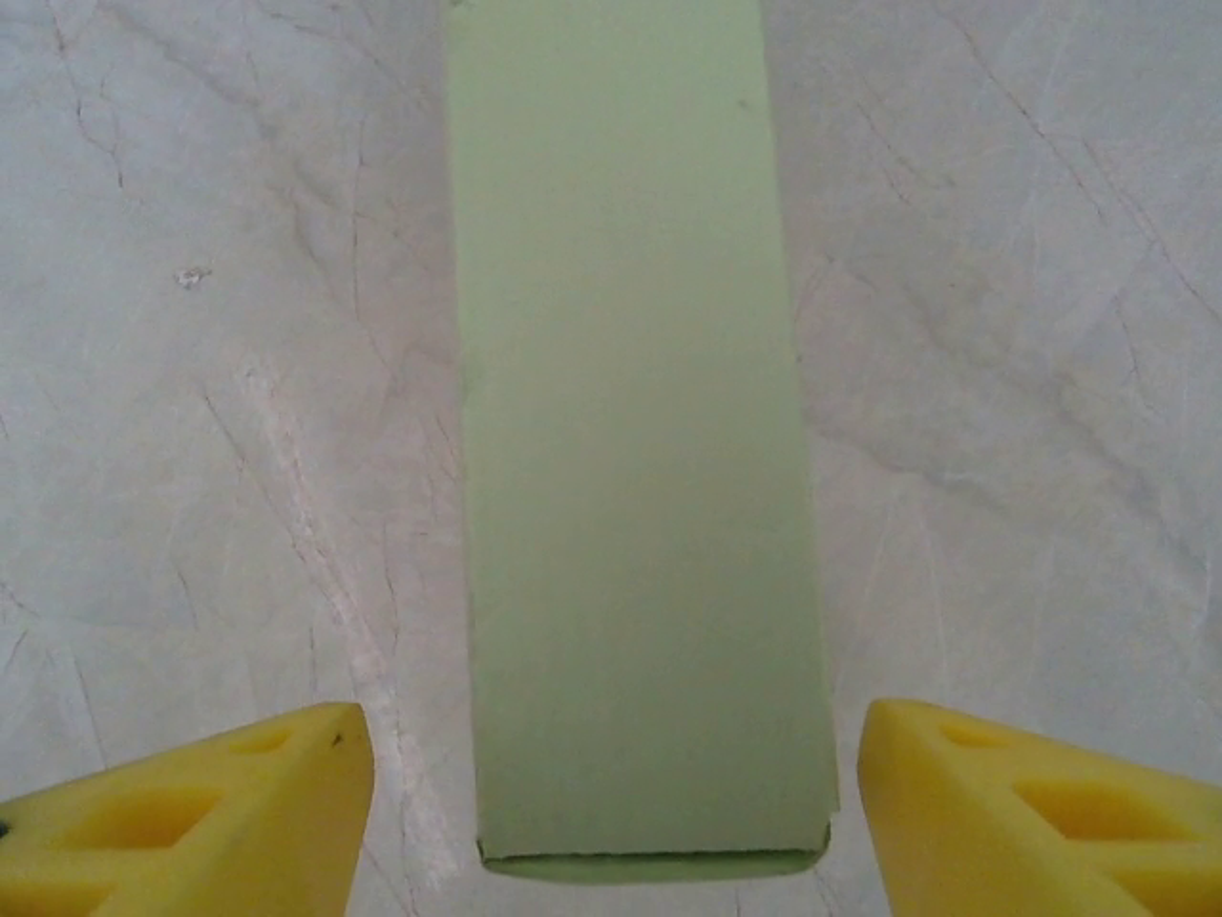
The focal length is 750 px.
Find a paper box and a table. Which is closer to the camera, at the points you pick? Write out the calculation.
Paper box: at (640, 440), depth ~ 8.9 cm
Table: at (1032, 383), depth ~ 18.0 cm
Comparison: 8.9 < 18.0
Closer to the camera: paper box
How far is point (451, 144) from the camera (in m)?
0.095
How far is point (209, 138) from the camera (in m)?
0.218
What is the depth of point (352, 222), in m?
0.209
